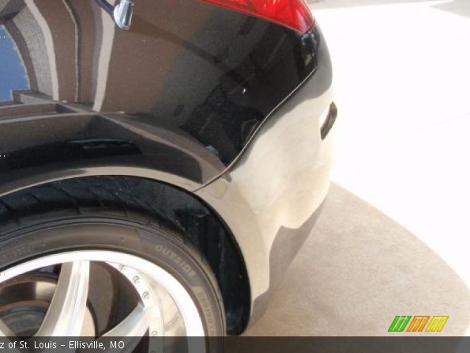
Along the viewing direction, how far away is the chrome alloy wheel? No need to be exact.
approx. 178 cm
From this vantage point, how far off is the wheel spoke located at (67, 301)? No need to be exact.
approx. 178 cm
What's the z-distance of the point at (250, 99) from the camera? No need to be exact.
approx. 180 cm
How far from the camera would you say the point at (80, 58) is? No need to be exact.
approx. 164 cm
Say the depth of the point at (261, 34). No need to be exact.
approx. 184 cm
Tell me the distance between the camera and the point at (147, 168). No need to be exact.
approx. 168 cm
